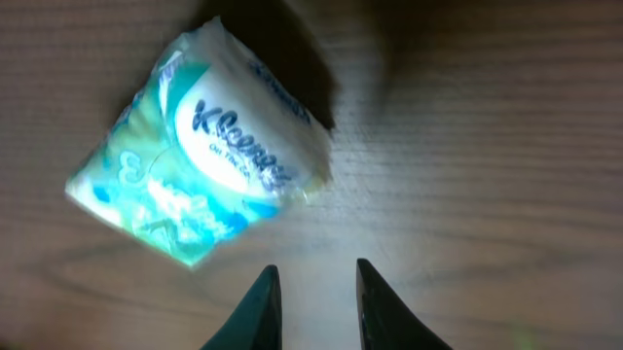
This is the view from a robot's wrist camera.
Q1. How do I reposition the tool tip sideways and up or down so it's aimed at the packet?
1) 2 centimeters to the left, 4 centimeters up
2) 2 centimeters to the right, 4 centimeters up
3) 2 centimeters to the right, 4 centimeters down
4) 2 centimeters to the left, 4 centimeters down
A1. 1)

